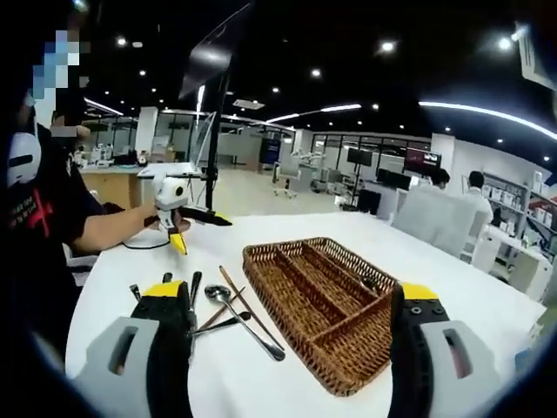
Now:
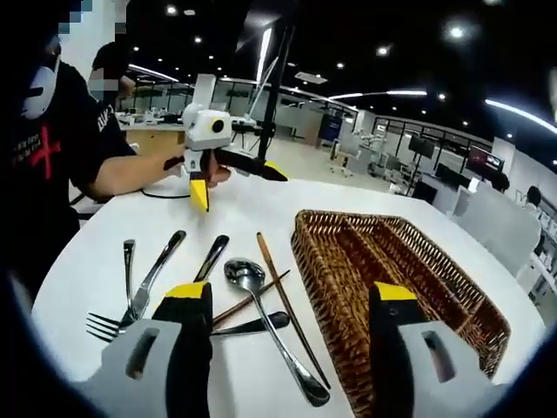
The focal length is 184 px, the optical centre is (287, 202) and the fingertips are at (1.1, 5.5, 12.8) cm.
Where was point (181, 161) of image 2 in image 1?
[157, 219]
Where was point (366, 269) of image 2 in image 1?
[296, 278]
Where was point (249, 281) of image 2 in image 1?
[221, 297]
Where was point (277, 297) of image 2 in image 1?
[241, 303]
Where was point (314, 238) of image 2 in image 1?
[258, 264]
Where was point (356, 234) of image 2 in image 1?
[285, 257]
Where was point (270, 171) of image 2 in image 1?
[219, 219]
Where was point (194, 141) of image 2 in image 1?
[165, 204]
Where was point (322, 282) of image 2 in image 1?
[264, 290]
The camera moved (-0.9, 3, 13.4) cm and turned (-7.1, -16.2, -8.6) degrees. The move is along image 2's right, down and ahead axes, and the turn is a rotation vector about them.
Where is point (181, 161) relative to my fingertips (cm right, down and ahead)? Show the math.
Match in image 1: (157, 219)
Lens distortion: too large to triangulate
Estimated depth ≈ 26.3 cm
Right of the camera ≈ -17.6 cm
Down from the camera ≈ -6.8 cm
Offset = (right, down, depth) - fingertips = (-17.6, -6.8, 26.3) - (1.1, 5.5, 12.8) = (-18.7, -12.3, 13.5) cm
Between the fingers? no
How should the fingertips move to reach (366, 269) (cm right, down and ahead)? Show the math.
Match in image 1: (296, 278)
Lens distortion: too large to triangulate
Estimated depth ≈ 21.9 cm
Right of the camera ≈ 10.6 cm
Down from the camera ≈ 9.0 cm
Offset = (right, down, depth) - fingertips = (10.6, 9.0, 21.9) - (1.1, 5.5, 12.8) = (9.5, 3.5, 9.1) cm
Between the fingers? no
